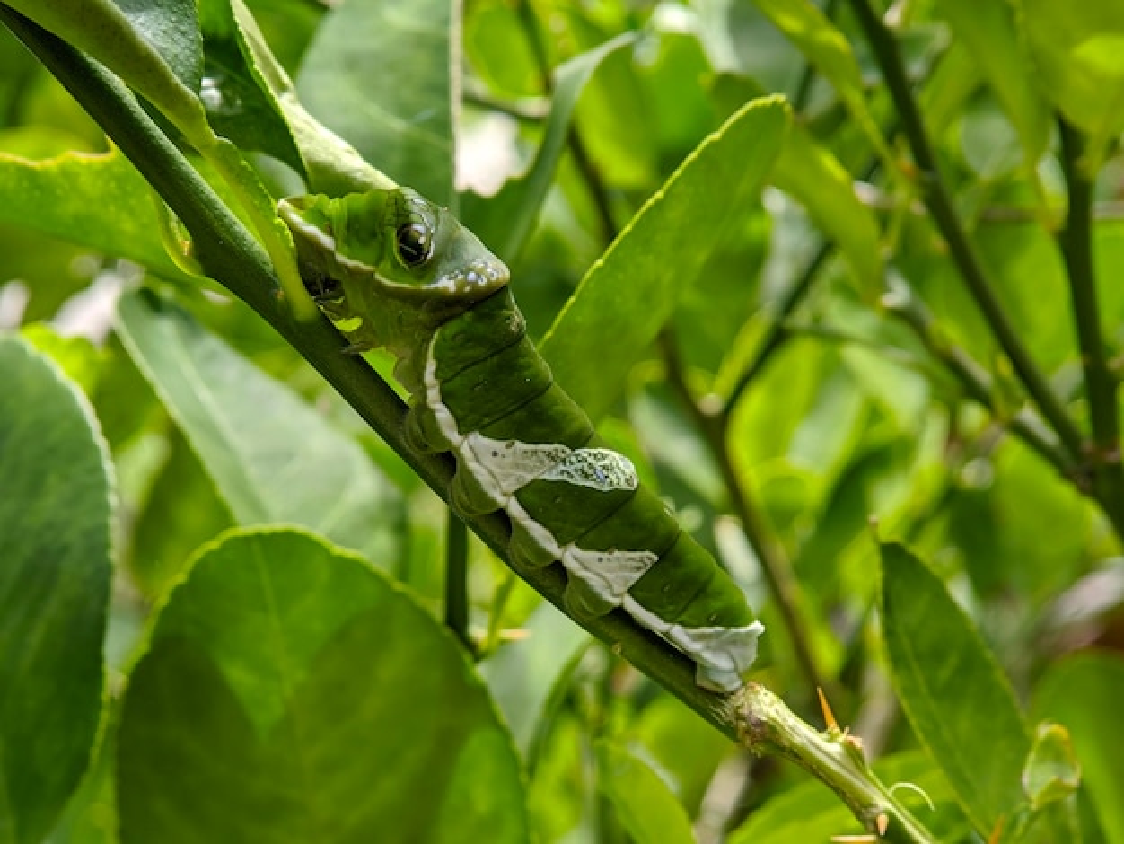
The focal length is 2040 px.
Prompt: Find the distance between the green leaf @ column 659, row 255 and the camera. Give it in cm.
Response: 16.3 centimetres

